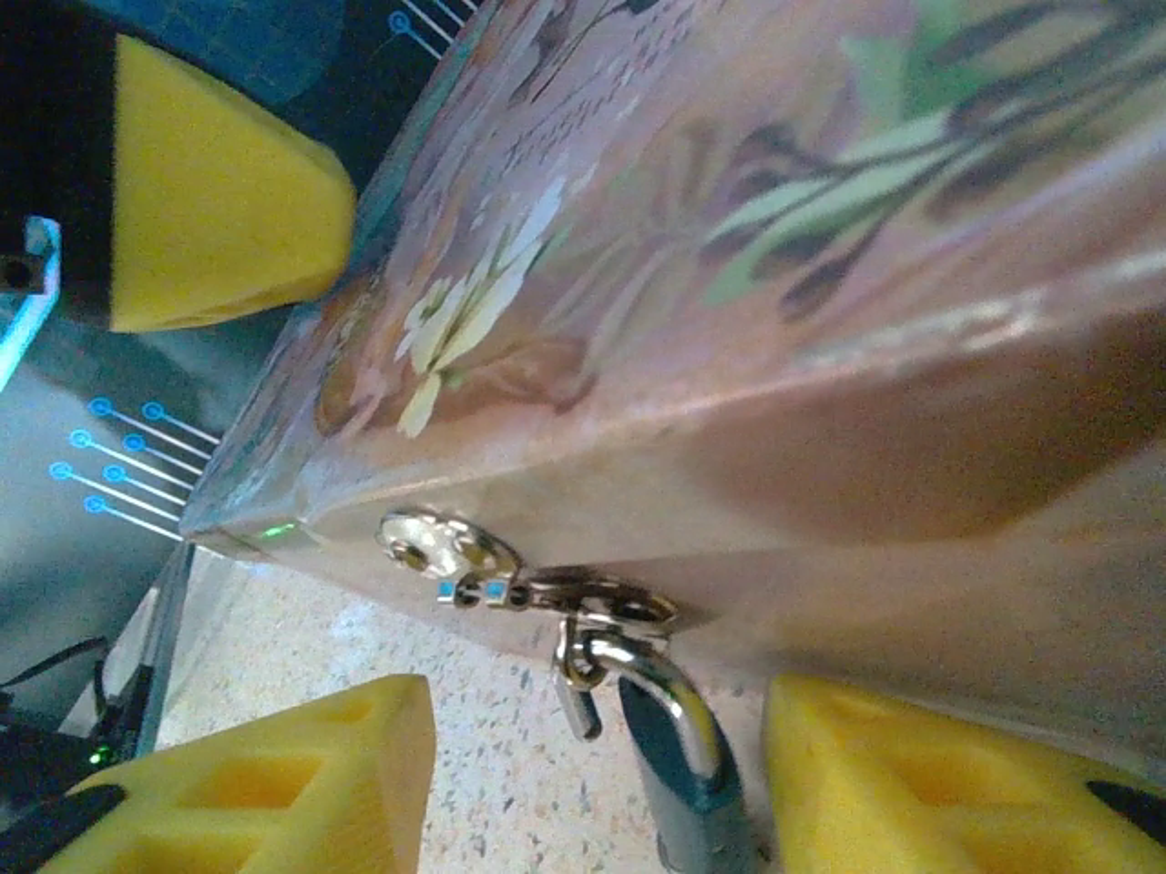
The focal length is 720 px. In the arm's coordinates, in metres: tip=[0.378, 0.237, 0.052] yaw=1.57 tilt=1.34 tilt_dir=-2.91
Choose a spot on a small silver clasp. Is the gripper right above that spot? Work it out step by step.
Small silver clasp: at (520, 583)
Going straight down, the gripper lands at: (596, 709)
Error right in the picture ≈ 0.006 m (measured in the arm's xy plane; from this camera angle, the point appears left of the landing spot)
Error up in the picture ≈ 0.009 m
Picture right, in the arm's axes = (cos(yaw), sin(yaw)) = (cos(1.57), sin(1.57)) = (0.001, 1.000)
Picture up, in the arm's axes = (-sin(yaw), cos(yaw)) = (-1.000, 0.001)
Move = error right × picture right + error up × picture up = 0.006 × (0.001, 1.000) + 0.009 × (-1.000, 0.001) = (-0.009, 0.006) m
New position = tip + move = (0.378, 0.237) + (-0.009, 0.006) = (0.369, 0.243) m
Distance to move = √((-0.009)² + 0.006²) = 0.011 m
Lined up (within 0.02 m)? 0.011 < 0.02, so yes
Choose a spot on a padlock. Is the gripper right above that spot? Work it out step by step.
Padlock: at (689, 792)
Going straight down, the gripper lands at: (596, 709)
Error right in the picture ≈ 0.006 m
Error up in the picture ≈ -0.009 m
Picture right, in the arm's axes = (cos(yaw), sin(yaw)) = (cos(1.57), sin(1.57)) = (0.001, 1.000)
Picture up, in the arm's axes = (-sin(yaw), cos(yaw)) = (-1.000, 0.001)
Move = error right × picture right + error up × picture up = 0.006 × (0.001, 1.000) + (-0.009) × (-1.000, 0.001) = (0.009, 0.006) m
New position = tip + move = (0.378, 0.237) + (0.009, 0.006) = (0.387, 0.243) m
Distance to move = √(0.009² + 0.006²) = 0.011 m
Lined up (within 0.02 m)? 0.011 < 0.02, so yes
